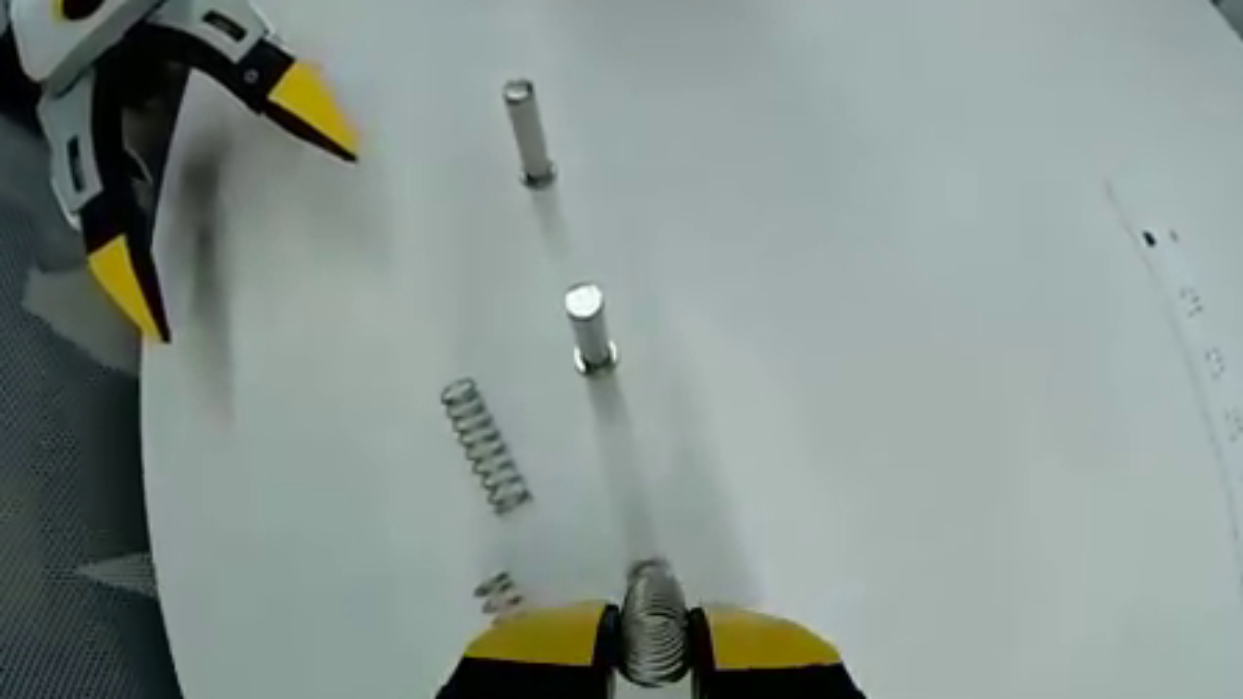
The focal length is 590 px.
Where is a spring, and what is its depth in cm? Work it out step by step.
Pixel: (473, 425)
Edges: (452, 383), (515, 509)
Span in the image = √((515 − 452)² + (509 − 383)²) = 141 px
Physical span ≈ 5.4 cm
Depth = focal length × physical span / span in the image = 590 × 5.4 / 141 = 22.6 cm
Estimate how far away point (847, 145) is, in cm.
27.0
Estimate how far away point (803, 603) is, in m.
0.20
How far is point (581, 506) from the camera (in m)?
0.21
